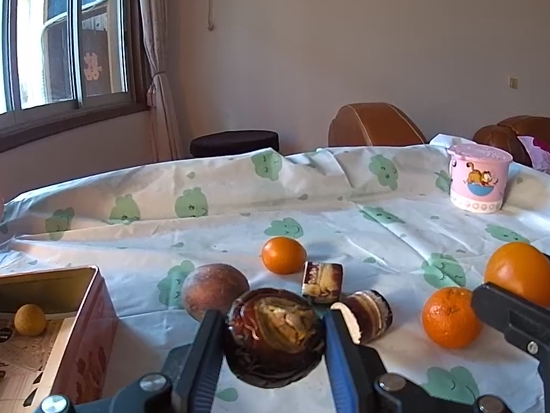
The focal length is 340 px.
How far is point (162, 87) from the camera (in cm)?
212.7
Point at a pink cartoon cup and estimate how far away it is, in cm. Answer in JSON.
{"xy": [479, 169], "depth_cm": 39.0}
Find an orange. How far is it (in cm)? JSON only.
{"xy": [518, 268], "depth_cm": 11.2}
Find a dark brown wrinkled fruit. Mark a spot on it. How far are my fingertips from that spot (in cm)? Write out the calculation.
Where the fingertips would meet: pixel (272, 321), depth ≈ 13.1 cm
Dark brown wrinkled fruit: pixel (275, 340), depth ≈ 10.3 cm
Forward = object depth - fingertip depth = 10.3 - 13.1 = -2.8 cm
Right of the fingertips ≈ 0.1 cm
Down from the fingertips ≈ -0.1 cm
Distance = sqrt(forward^2 + right^2 + down^2) = sqrt((-2.8)^2 + 0.1^2 + (-0.1)^2) = 2.8 cm
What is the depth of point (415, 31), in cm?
205.7
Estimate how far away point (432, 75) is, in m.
2.185
